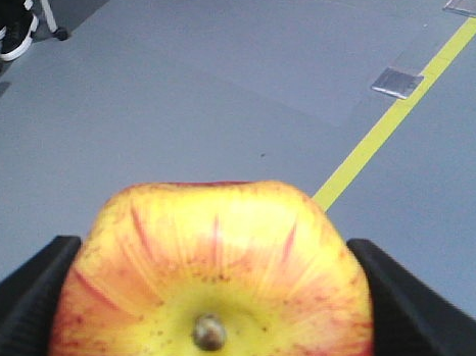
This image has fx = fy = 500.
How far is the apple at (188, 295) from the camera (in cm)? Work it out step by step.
Actual size: about 6.1 cm
Edge pixels: (60, 295), (369, 295)
Size in the image = 369 - 60 = 309 px
Depth = focal length * actual size / size in the image = 500 * 6.1 / 309 = 9.9 cm
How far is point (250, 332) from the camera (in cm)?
9.8
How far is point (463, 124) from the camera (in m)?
1.440
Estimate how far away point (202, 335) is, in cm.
9.6
